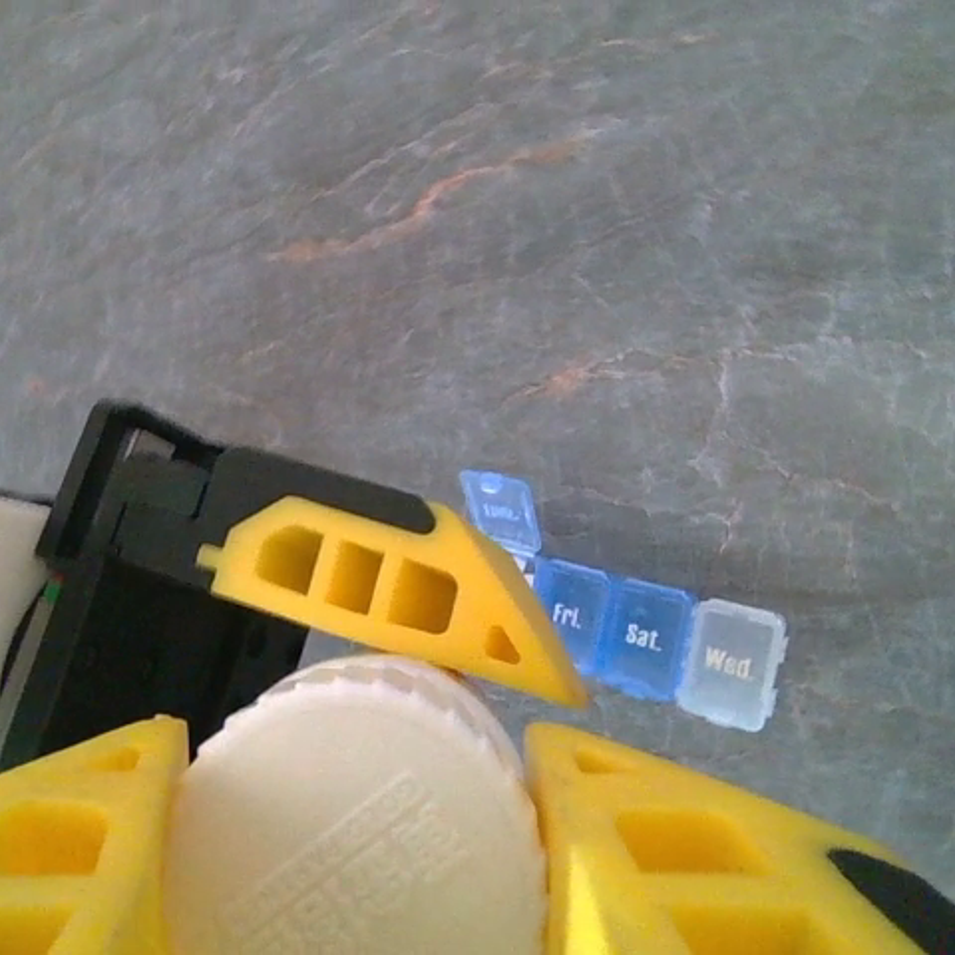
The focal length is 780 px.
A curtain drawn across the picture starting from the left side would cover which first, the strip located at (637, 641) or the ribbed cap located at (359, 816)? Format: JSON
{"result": "the ribbed cap"}
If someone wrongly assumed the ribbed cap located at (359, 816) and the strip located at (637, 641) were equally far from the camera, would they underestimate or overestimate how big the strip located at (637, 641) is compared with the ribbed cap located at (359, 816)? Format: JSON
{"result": "underestimate"}
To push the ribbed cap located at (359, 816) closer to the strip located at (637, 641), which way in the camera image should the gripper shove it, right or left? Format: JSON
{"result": "right"}
